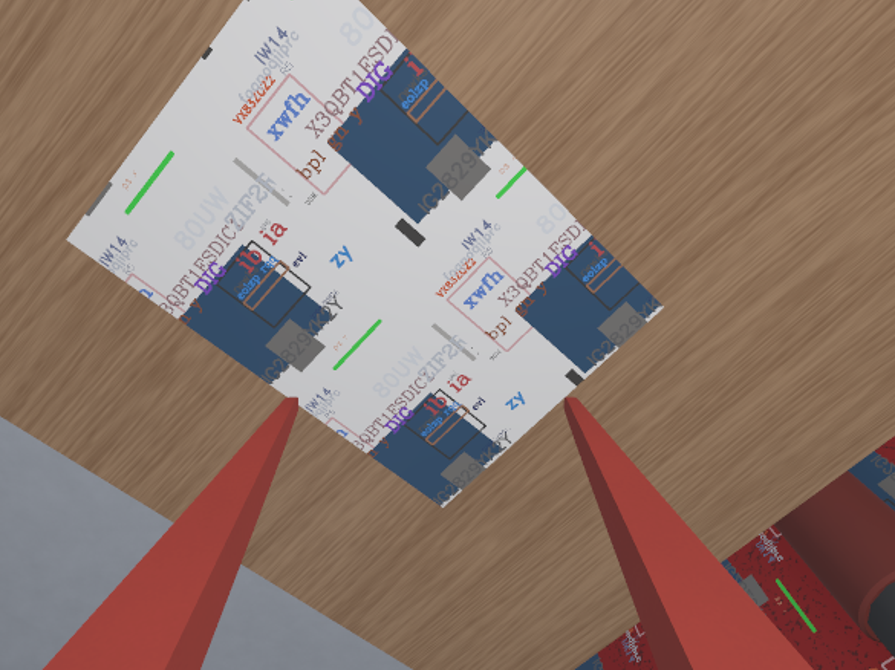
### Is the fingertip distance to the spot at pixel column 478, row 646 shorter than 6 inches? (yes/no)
No.

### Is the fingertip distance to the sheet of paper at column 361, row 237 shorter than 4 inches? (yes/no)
No.

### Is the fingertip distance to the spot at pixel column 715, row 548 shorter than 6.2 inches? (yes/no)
No.

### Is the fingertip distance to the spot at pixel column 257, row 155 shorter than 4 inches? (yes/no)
No.

